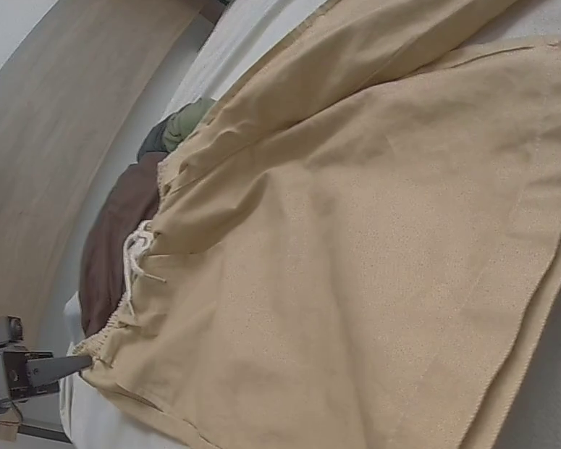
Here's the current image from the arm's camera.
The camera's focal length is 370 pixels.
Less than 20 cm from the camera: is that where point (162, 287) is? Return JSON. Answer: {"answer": false}
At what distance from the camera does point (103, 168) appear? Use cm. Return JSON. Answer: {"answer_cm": 109}
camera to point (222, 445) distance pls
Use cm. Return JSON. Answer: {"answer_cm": 20}
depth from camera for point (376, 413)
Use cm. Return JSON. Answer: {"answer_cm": 11}
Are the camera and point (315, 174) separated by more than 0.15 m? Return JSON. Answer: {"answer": true}
